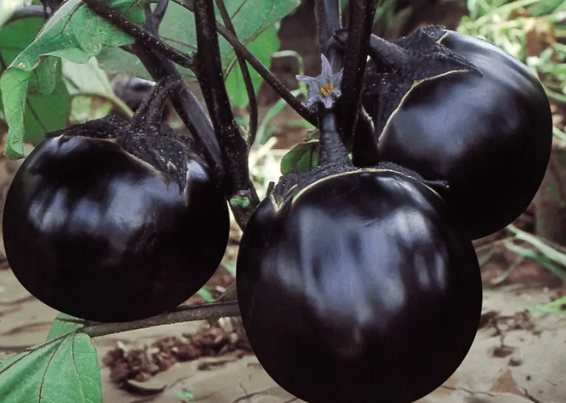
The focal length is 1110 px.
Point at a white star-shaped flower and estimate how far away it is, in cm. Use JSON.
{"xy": [323, 84], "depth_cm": 60.9}
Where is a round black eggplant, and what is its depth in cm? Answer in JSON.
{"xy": [476, 135], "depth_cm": 61.2}
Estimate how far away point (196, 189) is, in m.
0.619
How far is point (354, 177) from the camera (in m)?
0.566
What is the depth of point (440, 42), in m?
0.652
